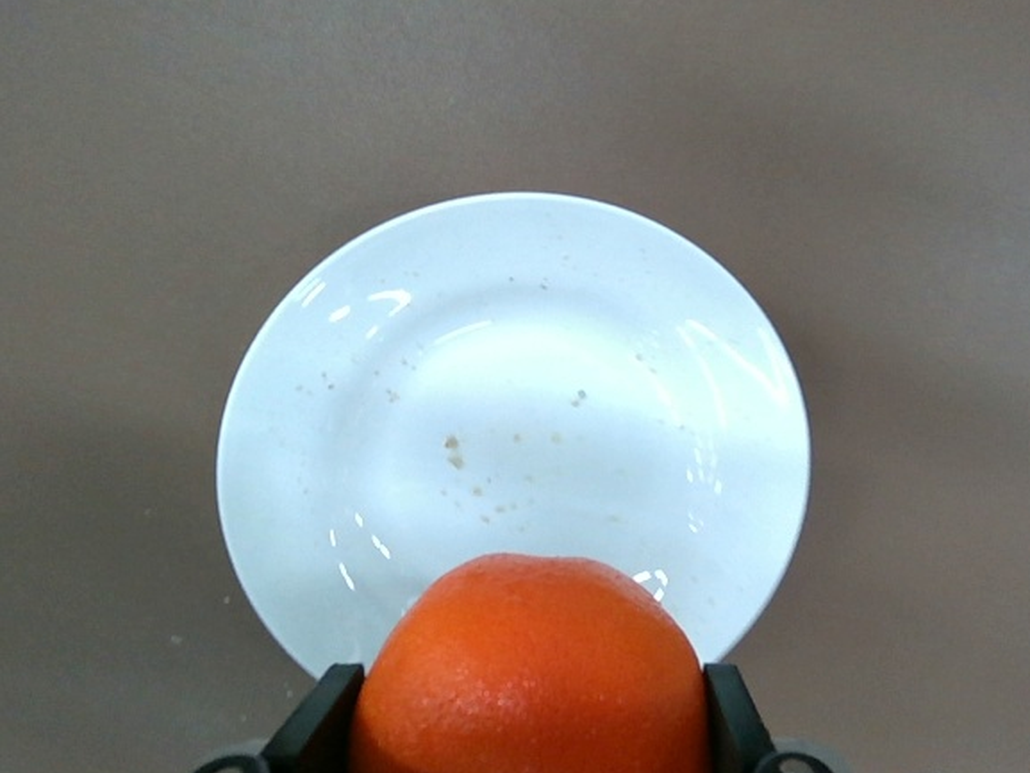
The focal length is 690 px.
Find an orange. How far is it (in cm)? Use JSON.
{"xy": [529, 704], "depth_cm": 12.0}
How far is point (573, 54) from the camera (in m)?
0.255
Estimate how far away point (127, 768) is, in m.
0.314
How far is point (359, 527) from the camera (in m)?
0.281
